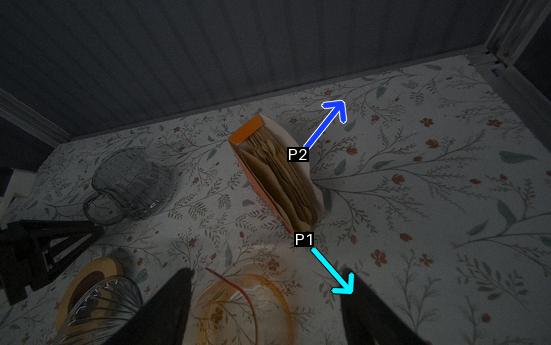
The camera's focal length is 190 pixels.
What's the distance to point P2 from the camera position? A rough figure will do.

about 370 mm

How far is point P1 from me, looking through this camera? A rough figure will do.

about 85 mm

